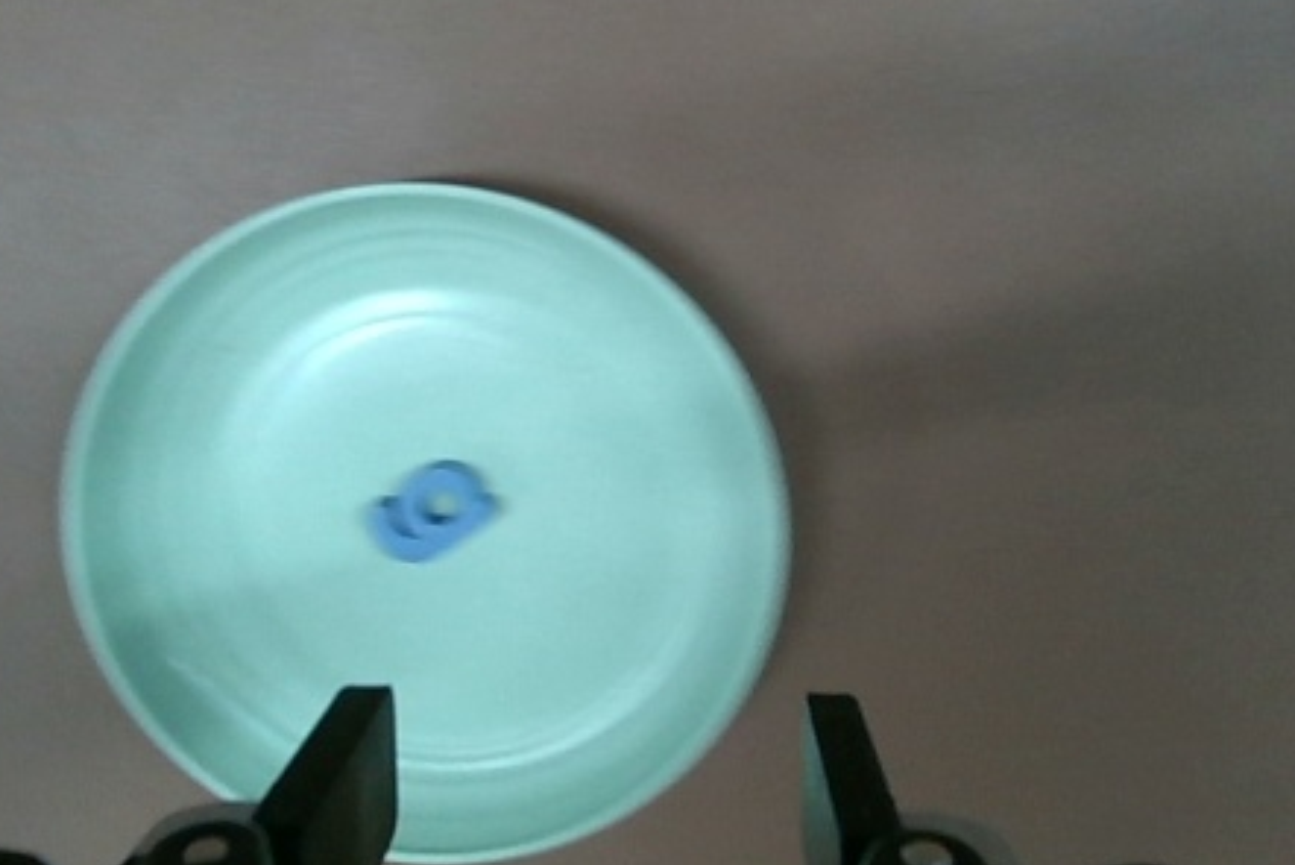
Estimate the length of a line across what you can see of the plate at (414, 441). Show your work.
Physical size ≈ 20.1 cm
Opposite edges: (82, 392), (771, 640)
Size in the image = √((771 - 82)² + (640 - 392)²) = 732 px
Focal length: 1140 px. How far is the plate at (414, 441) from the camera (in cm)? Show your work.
Depth = focal length · physical size / size in the image = 1140 · 20.1 / 732 = 31.3 cm
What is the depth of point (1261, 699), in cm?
35.8
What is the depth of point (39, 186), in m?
0.323
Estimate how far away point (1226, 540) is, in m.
0.348
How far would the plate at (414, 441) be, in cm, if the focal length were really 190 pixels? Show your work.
Depth = focal length · physical size / size in the image = 190 · 20.1 / 732 = 5.2 cm
